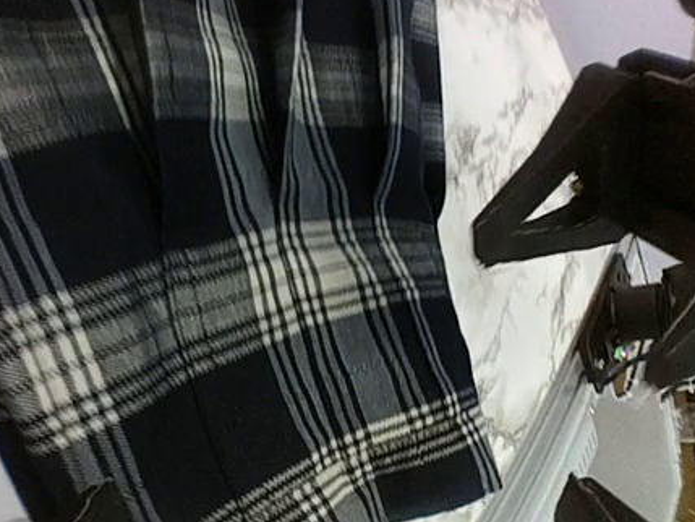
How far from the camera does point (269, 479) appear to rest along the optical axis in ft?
0.580

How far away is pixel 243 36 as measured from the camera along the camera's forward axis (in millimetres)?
198

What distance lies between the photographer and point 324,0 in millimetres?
233

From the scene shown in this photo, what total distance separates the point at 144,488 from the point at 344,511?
0.080 meters

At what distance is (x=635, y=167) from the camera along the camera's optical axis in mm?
187

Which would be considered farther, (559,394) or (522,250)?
(559,394)

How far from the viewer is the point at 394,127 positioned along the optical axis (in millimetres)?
246

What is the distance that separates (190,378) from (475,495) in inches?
5.25

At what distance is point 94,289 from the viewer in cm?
14.4

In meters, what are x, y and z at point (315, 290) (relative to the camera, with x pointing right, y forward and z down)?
(-0.012, 0.208, 0.011)

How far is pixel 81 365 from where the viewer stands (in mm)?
139

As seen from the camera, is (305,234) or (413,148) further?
(413,148)

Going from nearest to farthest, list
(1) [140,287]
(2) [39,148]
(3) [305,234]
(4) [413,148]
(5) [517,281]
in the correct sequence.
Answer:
(2) [39,148]
(1) [140,287]
(3) [305,234]
(4) [413,148]
(5) [517,281]

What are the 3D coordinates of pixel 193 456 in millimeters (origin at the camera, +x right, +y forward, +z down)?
(-48, 159, 61)

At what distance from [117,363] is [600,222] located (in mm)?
174

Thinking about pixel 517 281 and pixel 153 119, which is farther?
pixel 517 281

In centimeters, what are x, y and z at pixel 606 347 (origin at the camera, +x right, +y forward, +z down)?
(26.5, 51.4, 9.1)

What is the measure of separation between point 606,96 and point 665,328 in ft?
1.367

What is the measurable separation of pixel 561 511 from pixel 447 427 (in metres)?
0.125

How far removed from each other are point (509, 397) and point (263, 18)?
0.300 meters

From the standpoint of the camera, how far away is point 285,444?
0.605ft

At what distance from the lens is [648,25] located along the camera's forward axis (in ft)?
1.853

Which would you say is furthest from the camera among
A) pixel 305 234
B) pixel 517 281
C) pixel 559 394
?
pixel 559 394
